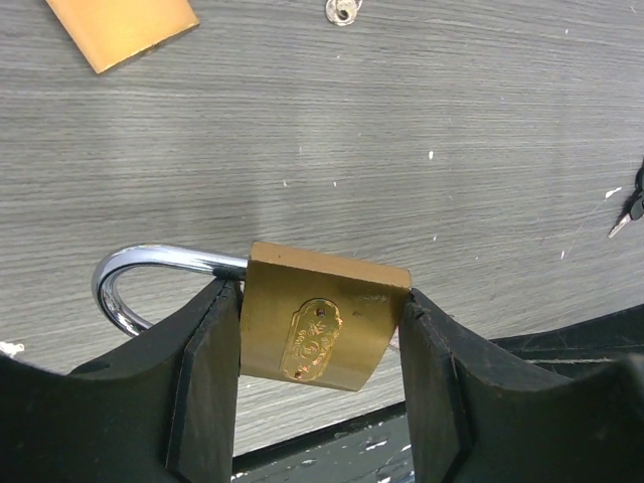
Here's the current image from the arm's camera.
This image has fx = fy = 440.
* **farther object (pixel (457, 253) | pixel (36, 71)):** pixel (457, 253)
* **farther object (pixel (226, 362) | pixel (601, 141)):** pixel (601, 141)
* **farther object (pixel (259, 413) | pixel (10, 162)):** pixel (259, 413)
* **depth reading for pixel (210, 47):** 0.24 m
* **pixel (601, 141) to pixel (36, 71) straight line:** 0.44 m
